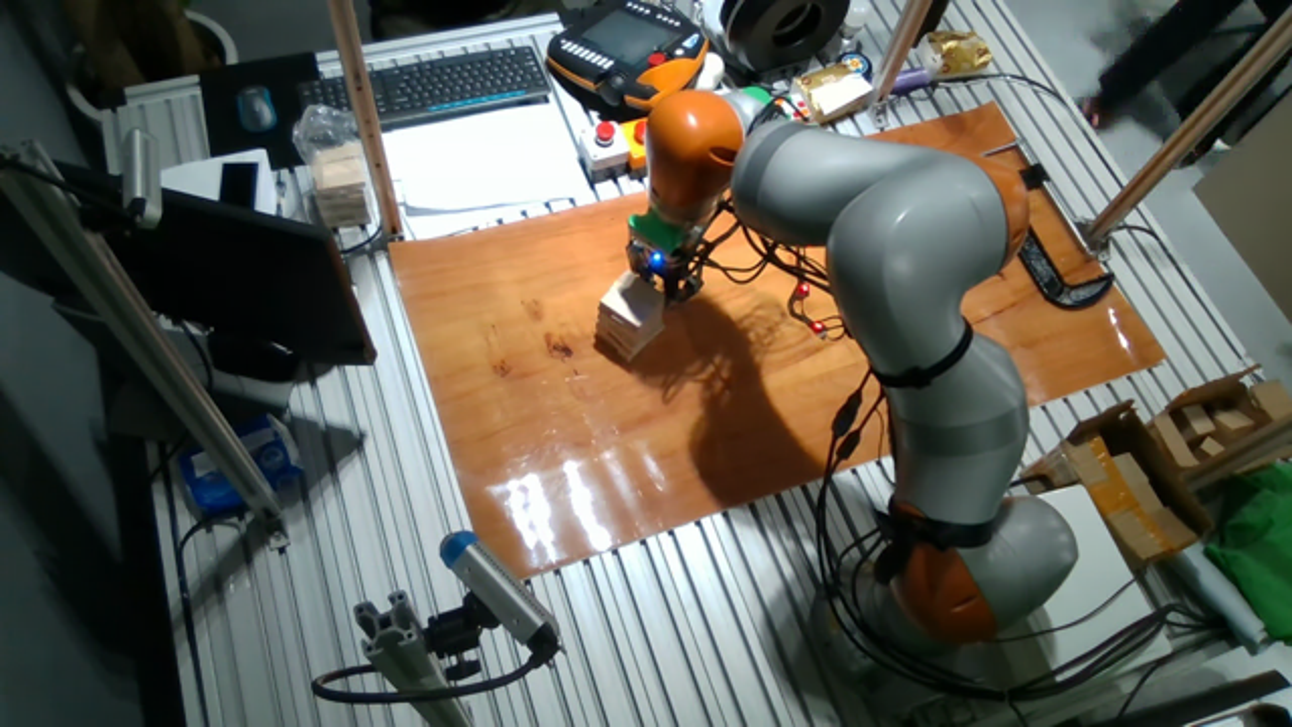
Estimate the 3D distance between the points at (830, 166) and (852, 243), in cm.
15.3
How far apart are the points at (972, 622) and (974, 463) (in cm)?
17.3
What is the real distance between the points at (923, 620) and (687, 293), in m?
0.646
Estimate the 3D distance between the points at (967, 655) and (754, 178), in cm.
56.2
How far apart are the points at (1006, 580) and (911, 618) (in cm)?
10.5
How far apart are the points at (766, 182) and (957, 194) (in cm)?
22.3
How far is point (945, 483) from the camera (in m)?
0.930
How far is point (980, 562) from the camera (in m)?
0.938
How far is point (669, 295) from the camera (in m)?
1.471
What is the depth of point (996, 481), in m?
0.925
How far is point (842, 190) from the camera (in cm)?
96.9
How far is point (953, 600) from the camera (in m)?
0.946
